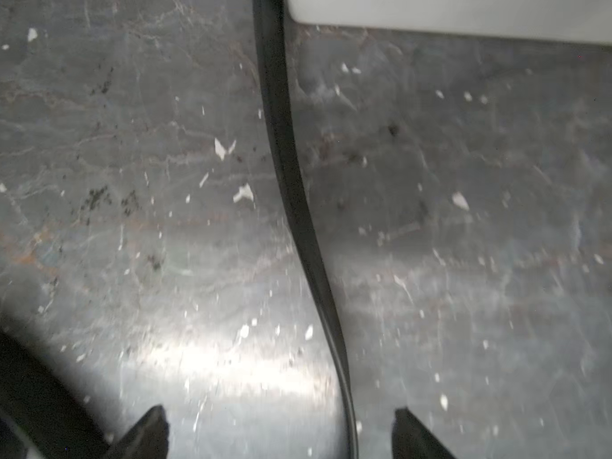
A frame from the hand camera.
gripper line to the strap at (268,37), vertical (wrist cam): 4.3 inches up
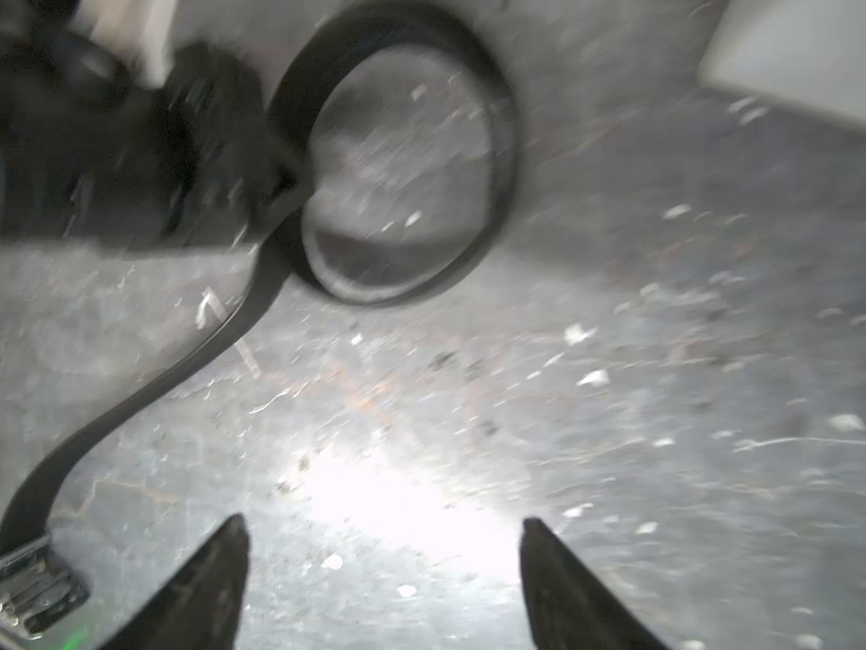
gripper line to the strap at (373,28), vertical (wrist cam): 5.5 inches up
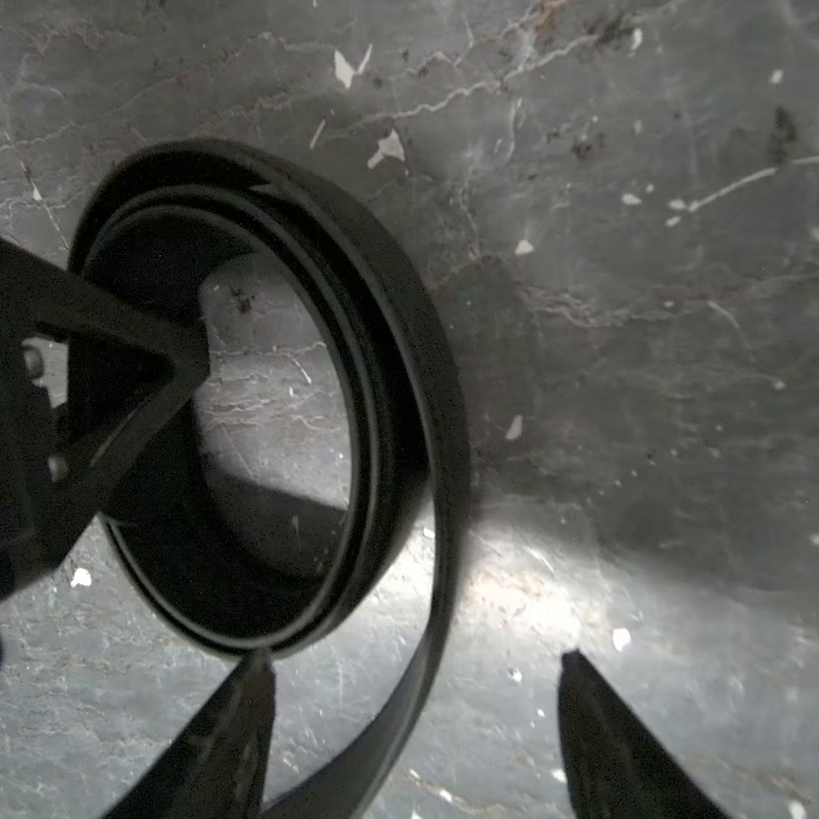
gripper line to the coiled belt, vertical (wrist cam): 3.1 inches up
